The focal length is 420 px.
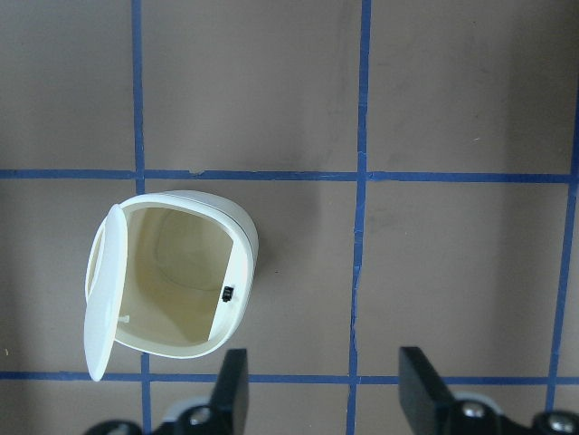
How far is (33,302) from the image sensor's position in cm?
47.6

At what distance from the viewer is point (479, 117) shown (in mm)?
448

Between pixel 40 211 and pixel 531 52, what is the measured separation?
55.7cm

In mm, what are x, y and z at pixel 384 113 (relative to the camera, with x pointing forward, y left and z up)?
(447, -95, 108)

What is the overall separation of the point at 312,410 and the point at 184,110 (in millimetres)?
373

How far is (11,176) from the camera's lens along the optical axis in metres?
0.455

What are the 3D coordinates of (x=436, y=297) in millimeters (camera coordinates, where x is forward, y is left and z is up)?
(476, -161, -94)

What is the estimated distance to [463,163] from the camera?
0.455 meters

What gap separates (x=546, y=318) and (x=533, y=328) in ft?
0.063

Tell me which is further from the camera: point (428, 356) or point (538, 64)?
point (428, 356)

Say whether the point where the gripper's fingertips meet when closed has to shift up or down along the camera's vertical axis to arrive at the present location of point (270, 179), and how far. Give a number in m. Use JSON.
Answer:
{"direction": "up", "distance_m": 0.098}

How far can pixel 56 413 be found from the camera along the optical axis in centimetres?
49.5

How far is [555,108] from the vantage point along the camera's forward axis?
0.447 meters

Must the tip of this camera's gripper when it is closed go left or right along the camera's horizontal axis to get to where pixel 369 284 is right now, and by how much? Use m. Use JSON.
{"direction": "right", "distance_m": 0.074}

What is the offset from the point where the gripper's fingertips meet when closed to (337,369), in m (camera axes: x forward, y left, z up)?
(0.328, -0.039, -0.120)

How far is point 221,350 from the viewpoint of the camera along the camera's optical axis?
1.586 ft

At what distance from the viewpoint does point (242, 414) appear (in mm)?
133

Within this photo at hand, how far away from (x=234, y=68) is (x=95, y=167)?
18.5 centimetres

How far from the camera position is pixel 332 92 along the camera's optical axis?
44.4 centimetres

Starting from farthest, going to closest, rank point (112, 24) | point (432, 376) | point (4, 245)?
point (4, 245)
point (112, 24)
point (432, 376)

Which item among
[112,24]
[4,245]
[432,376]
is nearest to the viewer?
[432,376]

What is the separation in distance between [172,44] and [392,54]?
23.0 centimetres

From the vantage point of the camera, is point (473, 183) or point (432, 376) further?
point (473, 183)

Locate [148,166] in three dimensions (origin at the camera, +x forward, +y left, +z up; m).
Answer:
(0.454, 0.159, 0.053)

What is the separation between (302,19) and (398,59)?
4.27 inches

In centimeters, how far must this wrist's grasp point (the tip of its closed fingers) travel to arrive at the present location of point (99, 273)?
22.4

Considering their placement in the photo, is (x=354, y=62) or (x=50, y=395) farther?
(x=50, y=395)
